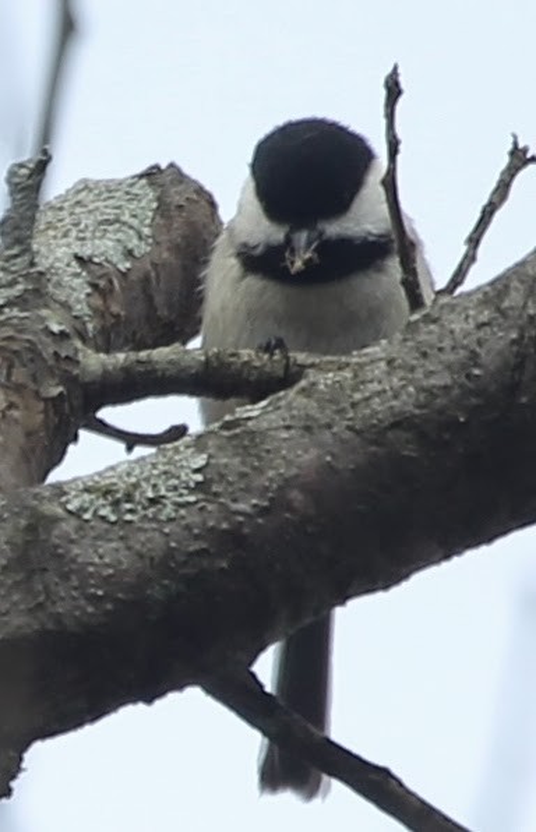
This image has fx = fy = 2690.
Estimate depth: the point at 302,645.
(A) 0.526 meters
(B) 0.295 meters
(A) 0.526 meters

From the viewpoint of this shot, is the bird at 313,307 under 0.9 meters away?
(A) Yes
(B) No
(A) Yes

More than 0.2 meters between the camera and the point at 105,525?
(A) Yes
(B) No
(A) Yes

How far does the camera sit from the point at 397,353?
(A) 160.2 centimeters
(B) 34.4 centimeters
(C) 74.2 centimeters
(B) 34.4 centimeters

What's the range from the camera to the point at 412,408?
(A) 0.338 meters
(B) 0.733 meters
(A) 0.338 meters

